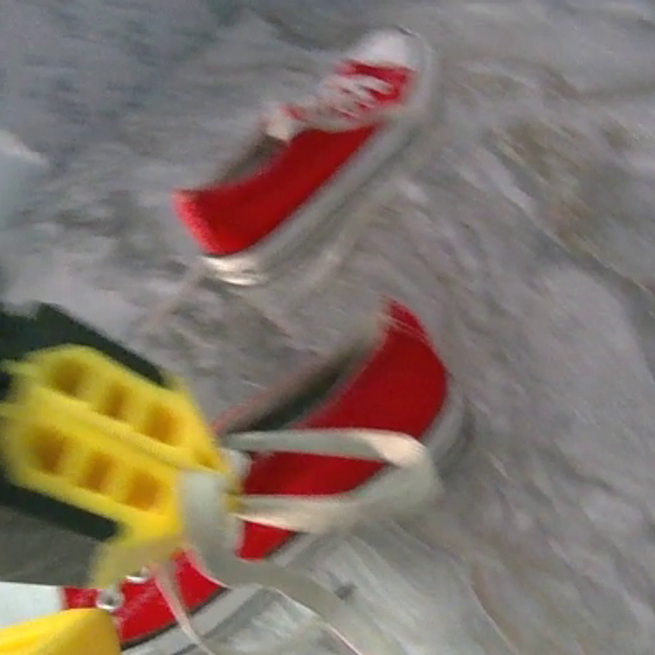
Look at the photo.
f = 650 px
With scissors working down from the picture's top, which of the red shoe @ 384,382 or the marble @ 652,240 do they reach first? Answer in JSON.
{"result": "the marble"}
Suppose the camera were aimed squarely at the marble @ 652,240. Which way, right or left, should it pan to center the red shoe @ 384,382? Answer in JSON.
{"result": "left"}
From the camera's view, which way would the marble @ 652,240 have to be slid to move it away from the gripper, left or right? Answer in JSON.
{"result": "right"}
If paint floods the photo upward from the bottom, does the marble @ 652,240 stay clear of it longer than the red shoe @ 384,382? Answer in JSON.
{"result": "yes"}
